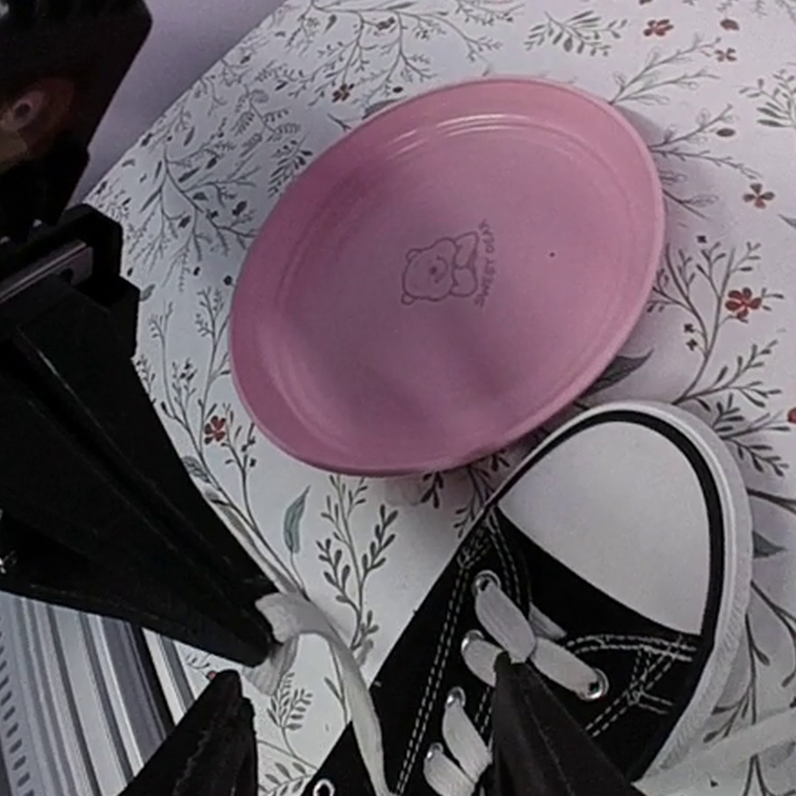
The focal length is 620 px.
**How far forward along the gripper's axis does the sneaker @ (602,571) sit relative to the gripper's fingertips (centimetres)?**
4.9cm

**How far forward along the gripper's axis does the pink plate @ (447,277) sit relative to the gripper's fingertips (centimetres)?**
19.0cm

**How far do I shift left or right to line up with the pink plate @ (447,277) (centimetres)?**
3.5cm right

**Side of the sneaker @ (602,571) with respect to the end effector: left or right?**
Right

